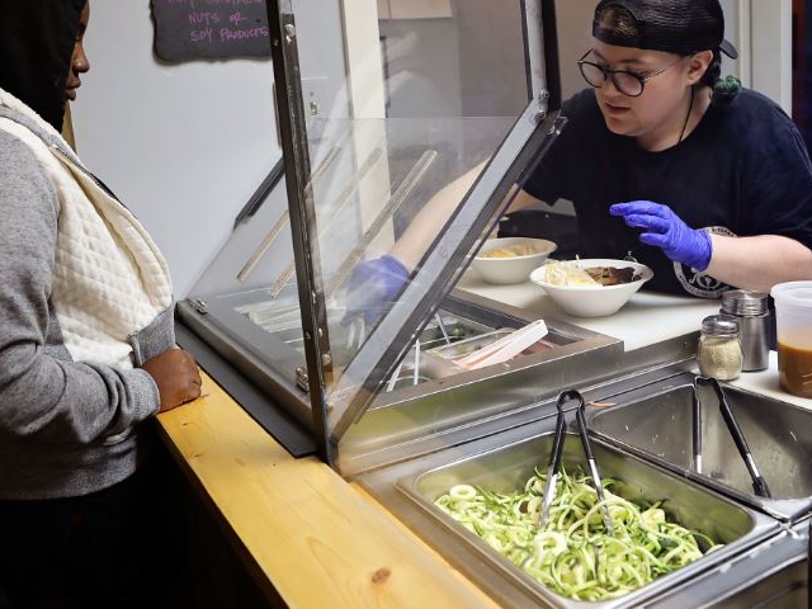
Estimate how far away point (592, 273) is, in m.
1.574
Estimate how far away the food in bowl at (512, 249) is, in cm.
182.0
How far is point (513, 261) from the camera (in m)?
1.752
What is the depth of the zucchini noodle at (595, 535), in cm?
89.8
